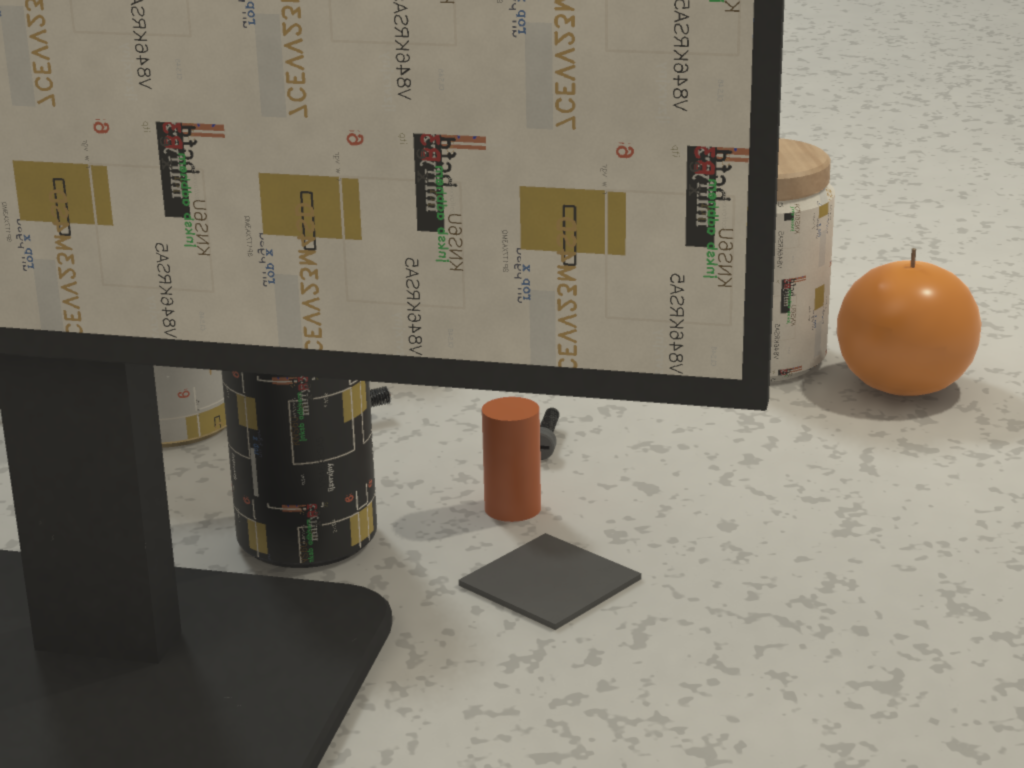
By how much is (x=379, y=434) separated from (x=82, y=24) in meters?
0.378

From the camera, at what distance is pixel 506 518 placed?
90.0 centimetres

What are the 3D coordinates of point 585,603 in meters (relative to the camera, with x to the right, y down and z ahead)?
(0.032, 0.096, 0.823)

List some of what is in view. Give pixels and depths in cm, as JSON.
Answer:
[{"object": "tile", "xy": [550, 580], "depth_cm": 84.2}, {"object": "cylinder", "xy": [511, 458], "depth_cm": 88.6}]

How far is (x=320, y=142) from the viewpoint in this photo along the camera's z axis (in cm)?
65.3

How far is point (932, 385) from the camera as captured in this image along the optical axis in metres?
0.999

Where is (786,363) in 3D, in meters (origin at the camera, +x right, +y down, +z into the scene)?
(0.150, -0.011, 1.035)

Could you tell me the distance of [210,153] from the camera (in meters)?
0.664

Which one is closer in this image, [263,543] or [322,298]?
[322,298]

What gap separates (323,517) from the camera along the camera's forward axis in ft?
2.790

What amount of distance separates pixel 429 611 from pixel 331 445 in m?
0.086

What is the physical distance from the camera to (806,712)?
2.455ft

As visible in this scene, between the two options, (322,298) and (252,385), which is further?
(252,385)

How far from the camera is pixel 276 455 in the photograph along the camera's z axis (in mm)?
836

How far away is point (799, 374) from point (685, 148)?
0.440m

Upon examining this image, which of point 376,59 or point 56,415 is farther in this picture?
point 56,415

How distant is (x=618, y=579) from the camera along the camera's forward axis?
0.842 m

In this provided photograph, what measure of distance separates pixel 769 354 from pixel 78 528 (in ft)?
0.950
